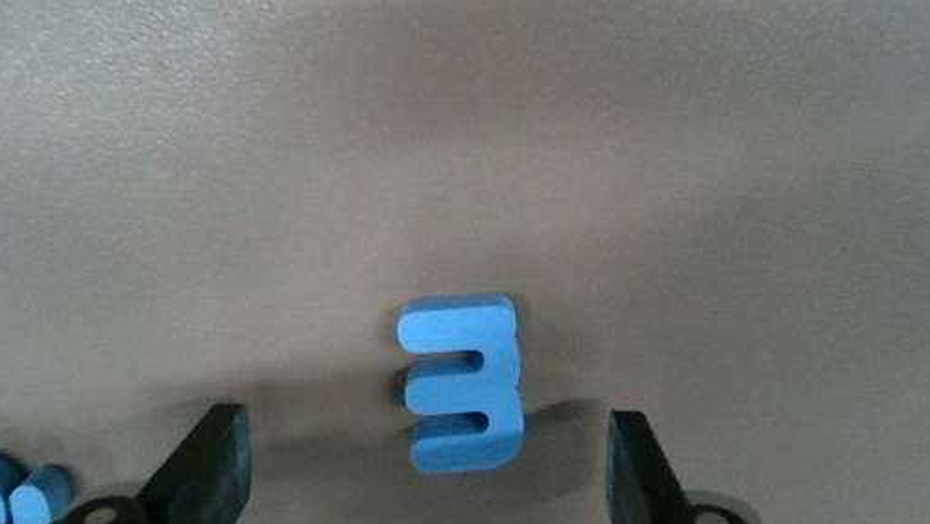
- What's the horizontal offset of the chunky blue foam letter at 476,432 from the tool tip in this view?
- 0.4 inches to the right
